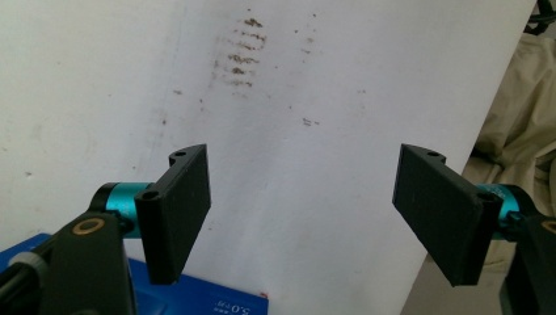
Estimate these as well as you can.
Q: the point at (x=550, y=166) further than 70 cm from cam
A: nope
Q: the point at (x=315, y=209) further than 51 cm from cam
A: nope
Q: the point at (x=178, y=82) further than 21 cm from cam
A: yep
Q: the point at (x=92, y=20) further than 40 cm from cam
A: nope
